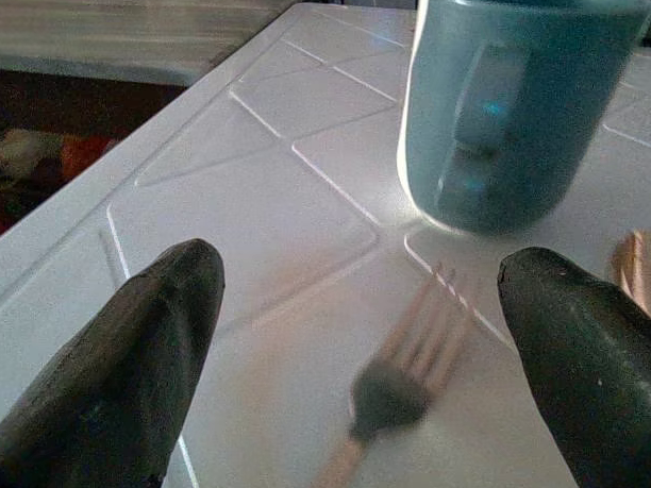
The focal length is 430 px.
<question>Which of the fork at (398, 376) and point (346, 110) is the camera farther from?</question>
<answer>Point (346, 110).</answer>
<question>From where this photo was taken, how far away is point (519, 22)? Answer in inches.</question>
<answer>4.8 inches.</answer>
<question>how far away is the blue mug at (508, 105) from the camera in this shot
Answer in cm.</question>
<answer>13.6 centimeters.</answer>
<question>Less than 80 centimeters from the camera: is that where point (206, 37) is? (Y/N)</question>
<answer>Y.</answer>
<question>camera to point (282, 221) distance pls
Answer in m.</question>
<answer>0.192 meters.</answer>
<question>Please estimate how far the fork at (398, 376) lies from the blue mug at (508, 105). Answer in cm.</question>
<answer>9.3 centimeters.</answer>
